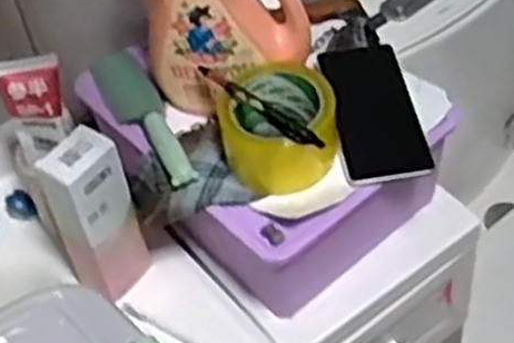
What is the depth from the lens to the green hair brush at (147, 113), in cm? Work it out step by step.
Edges: (107, 55), (186, 186)
True size across the view ≈ 14.1 cm
Size in pixels = √((186 − 107)² + (186 − 55)²) = 153 px
Focal length ≈ 870 px
Depth = focal length × true size / size in pixels = 870 × 14.1 / 153 = 80.2 cm
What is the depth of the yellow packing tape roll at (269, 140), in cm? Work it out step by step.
Edges: (275, 63), (275, 197)
True size across the view ≈ 11.5 cm
Size in pixels = 197 − 63 = 134 px
Depth = focal length × true size / size in pixels = 870 × 11.5 / 134 = 74.7 cm
